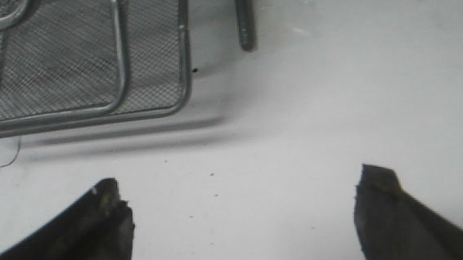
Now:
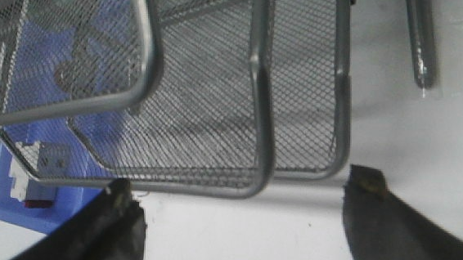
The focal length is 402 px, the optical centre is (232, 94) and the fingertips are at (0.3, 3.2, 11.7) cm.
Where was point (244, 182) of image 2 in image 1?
[107, 102]
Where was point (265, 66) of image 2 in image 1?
[121, 4]
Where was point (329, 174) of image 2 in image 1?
[177, 108]
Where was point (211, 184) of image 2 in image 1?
[79, 108]
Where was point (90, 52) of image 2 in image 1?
out of view
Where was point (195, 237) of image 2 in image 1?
[63, 192]
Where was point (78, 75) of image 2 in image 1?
out of view
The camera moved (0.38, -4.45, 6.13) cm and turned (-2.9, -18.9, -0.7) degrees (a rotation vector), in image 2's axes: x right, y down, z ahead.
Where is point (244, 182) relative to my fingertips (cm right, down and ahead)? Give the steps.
In image 1: (107, 102)
Lens distortion: small
Corrected for the turn = (107, 102) rotated by (2.9, 18.9, 0.7) degrees = (243, 81)
Disparity in y = 81 − 182 = -101 px
Pixels from centre = 81 − 94 = -13 px
Depth = (focal length × move down − pixels from centre × move ahead) ÷ disparity = (402 × (-4.45) − (-13) × 6.13) ÷ (-101) = (-1788.9 − (-79.69)) ÷ (-101) = -1709.21 ÷ (-101) = 16.9 cm
Right of the camera = (x − centre x) × depth ÷ focal length = (244 − 232) × 16.9 ÷ 402 = 0.5 cm
Down from the camera = (y − centre y) × depth ÷ focal length = (182 − 94) × 16.9 ÷ 402 = 3.7 cm
From the fingertips = (right, down, depth) − fingertips = (0.5, 3.7, 16.9) − (0.3, 3.2, 11.7) = (0.2, 0.5, 5.2) cm
Between the fingers? no
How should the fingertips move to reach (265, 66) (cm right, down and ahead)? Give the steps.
In image 1: (121, 4)
Lens distortion: small
Corrected for the turn = (121, 4) rotated by (2.9, 18.9, 0.7) degrees = (257, -15)
Disparity in y = -15 − 66 = -81 px
Pixels from centre = -15 − 94 = -109 px
Depth = (focal length × move down − pixels from centre × move ahead) ÷ disparity = (402 × (-4.45) − (-109) × 6.13) ÷ (-81) = (-1788.9 − (-668.17)) ÷ (-81) = -1120.73 ÷ (-81) = 13.8 cm
Right of the camera = (x − centre x) × depth ÷ focal length = (265 − 232) × 13.8 ÷ 402 = 1.1 cm
Down from the camera = (y − centre y) × depth ÷ focal length = (66 − 94) × 13.8 ÷ 402 = -1.0 cm
From the fingertips = (right, down, depth) − fingertips = (1.1, -1.0, 13.8) − (0.3, 3.2, 11.7) = (0.8, -4.2, 2.1) cm
Between the fingers? no
